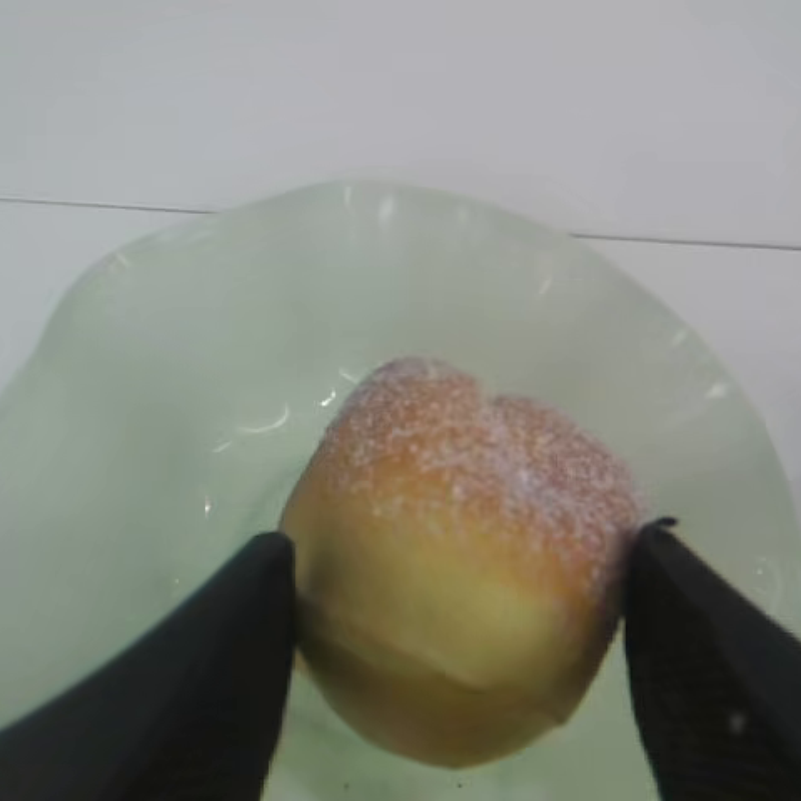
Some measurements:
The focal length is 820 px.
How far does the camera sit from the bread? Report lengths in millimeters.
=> 105 millimeters
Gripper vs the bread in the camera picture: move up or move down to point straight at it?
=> Up
